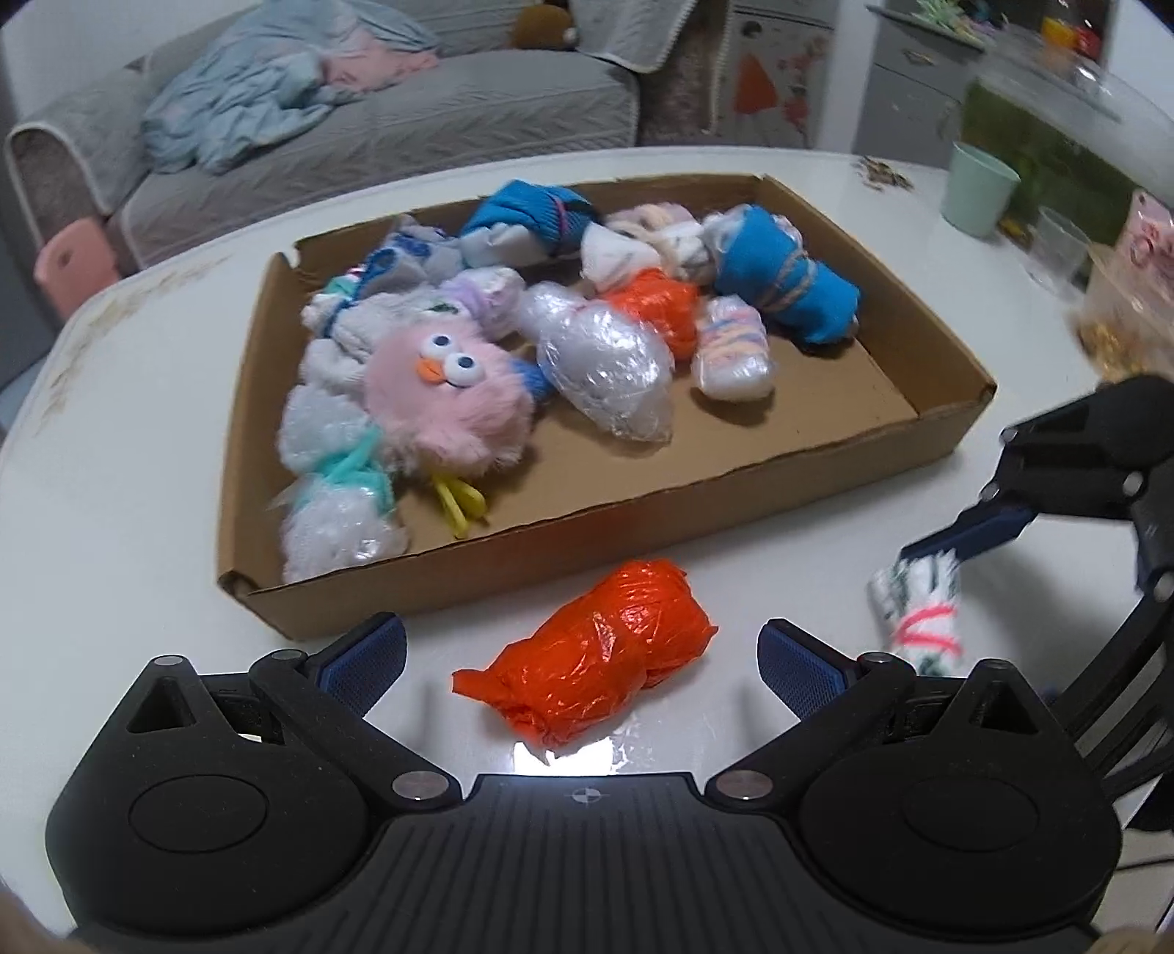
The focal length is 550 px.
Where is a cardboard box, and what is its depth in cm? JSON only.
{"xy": [878, 409], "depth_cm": 24.0}
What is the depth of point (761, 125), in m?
1.212
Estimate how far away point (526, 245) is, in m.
0.249
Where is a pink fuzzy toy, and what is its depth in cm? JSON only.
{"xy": [450, 402], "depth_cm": 18.1}
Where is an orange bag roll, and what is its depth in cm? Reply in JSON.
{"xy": [637, 627], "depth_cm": 15.3}
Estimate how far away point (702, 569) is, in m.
0.196
